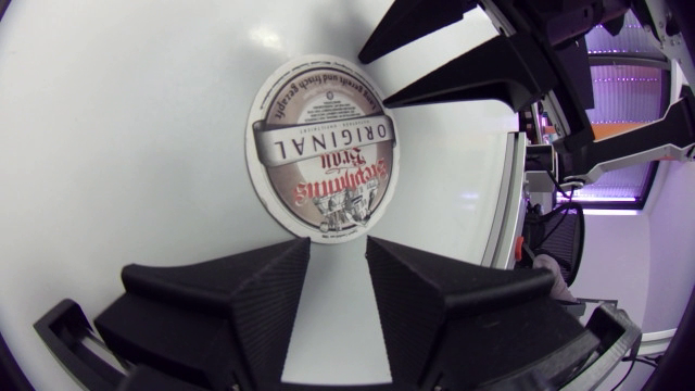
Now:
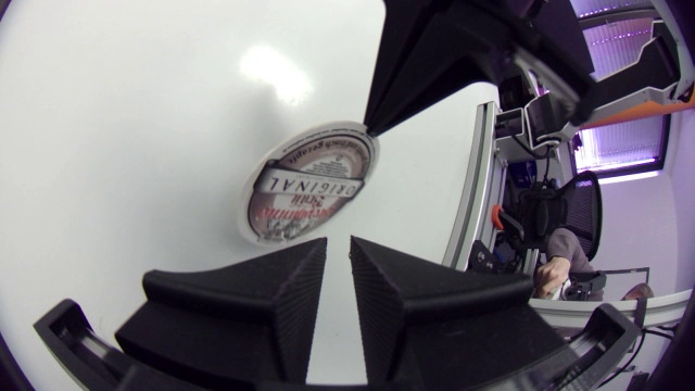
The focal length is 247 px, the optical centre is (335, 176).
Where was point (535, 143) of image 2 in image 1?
[561, 181]
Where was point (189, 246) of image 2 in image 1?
hidden
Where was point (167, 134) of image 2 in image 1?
[218, 123]
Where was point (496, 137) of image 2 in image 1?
[527, 169]
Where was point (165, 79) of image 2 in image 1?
[221, 30]
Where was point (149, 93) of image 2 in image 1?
[190, 46]
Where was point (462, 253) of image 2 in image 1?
hidden
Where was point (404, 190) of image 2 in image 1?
[461, 220]
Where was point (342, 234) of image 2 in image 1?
hidden
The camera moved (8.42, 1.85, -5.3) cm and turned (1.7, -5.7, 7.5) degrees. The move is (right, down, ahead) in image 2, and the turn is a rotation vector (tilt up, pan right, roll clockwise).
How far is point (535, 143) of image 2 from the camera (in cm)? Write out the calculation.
Match in image 1: (561, 181)
Lens distortion: too large to triangulate
Estimated depth: about 29.9 cm
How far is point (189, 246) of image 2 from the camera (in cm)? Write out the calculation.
Match in image 1: hidden, so can't triangulate
Estimated depth: about 15.4 cm
